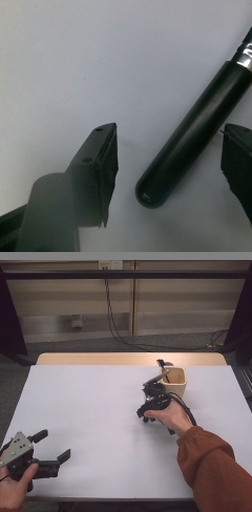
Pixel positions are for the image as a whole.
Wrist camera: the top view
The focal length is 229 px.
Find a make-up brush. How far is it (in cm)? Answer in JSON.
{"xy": [199, 126], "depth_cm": 10.5}
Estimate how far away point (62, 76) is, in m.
0.136
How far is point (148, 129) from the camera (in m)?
0.124
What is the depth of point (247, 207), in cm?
7.5
